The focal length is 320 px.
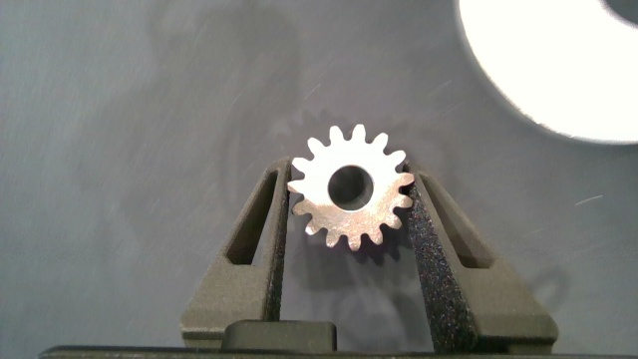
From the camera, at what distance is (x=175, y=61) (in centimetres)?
14.7

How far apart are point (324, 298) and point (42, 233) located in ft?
0.446

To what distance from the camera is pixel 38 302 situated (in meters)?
0.152

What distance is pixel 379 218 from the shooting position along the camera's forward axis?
0.113m

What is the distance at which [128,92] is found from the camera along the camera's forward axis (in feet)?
0.485

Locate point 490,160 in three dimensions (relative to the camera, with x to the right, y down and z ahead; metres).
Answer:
(0.078, -0.009, 0.146)

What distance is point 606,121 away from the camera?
0.140 metres

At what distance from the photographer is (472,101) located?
0.146 metres

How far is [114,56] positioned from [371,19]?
0.119m

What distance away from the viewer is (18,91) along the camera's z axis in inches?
5.87

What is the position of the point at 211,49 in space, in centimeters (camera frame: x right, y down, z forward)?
(-4.9, -5.9, 14.7)

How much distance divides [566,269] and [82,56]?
0.798ft

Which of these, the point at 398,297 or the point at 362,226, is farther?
the point at 398,297

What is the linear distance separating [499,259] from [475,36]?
11.0 centimetres

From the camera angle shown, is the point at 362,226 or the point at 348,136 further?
the point at 348,136

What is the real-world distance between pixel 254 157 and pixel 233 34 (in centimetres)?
5.7

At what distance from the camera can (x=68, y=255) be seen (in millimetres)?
151

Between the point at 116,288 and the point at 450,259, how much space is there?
0.150 meters

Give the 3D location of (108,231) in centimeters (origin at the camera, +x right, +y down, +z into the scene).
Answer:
(-9.8, 2.5, 15.0)

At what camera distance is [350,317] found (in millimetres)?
150
